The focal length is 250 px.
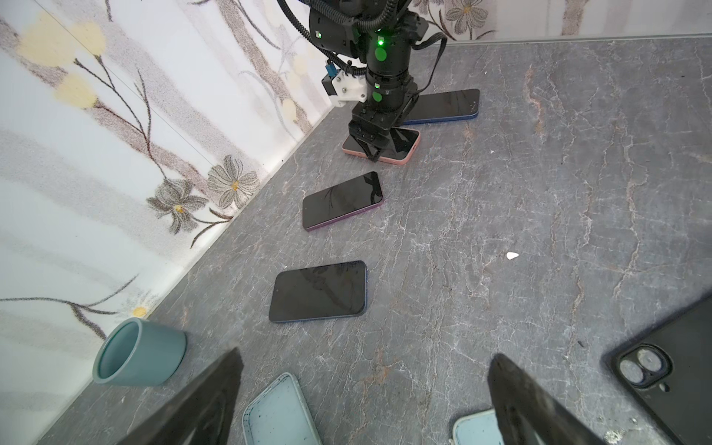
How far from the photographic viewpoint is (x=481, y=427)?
0.225 meters

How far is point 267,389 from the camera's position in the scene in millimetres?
305

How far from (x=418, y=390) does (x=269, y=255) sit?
0.981ft

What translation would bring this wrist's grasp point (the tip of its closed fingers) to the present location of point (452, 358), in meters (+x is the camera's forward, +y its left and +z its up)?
(0.167, -0.094, -0.086)

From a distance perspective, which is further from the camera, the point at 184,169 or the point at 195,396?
the point at 184,169

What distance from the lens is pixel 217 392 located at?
3.16 inches

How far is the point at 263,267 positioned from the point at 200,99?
314mm

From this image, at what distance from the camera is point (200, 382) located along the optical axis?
73mm

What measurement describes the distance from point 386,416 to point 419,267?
0.515ft

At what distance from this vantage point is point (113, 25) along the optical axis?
357 millimetres

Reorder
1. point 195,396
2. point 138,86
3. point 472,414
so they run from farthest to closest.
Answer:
point 138,86, point 472,414, point 195,396

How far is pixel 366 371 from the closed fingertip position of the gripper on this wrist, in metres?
0.219

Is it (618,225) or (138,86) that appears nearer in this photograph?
(618,225)

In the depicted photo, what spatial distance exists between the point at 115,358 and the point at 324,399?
0.312 meters

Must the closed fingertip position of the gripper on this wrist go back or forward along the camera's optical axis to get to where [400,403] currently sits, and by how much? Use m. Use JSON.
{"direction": "forward", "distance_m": 0.163}

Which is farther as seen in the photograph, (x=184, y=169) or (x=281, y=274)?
(x=184, y=169)

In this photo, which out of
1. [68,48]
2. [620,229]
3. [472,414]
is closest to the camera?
[472,414]

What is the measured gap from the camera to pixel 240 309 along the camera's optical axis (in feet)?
1.282

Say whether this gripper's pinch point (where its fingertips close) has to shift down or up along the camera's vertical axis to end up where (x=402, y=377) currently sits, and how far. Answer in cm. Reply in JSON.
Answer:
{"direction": "down", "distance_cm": 10.8}

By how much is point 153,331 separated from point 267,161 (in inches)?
14.53

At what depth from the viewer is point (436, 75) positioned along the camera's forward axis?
53.8 cm

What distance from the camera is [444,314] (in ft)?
0.939

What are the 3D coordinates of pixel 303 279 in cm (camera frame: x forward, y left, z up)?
(36.6, 9.0, -8.3)

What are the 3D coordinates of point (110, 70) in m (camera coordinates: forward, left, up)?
(0.367, 0.376, 0.206)

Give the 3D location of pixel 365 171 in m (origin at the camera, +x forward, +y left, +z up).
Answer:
(0.456, -0.003, 0.083)

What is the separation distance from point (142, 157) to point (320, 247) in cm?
33.9

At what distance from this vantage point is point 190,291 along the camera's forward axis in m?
0.452
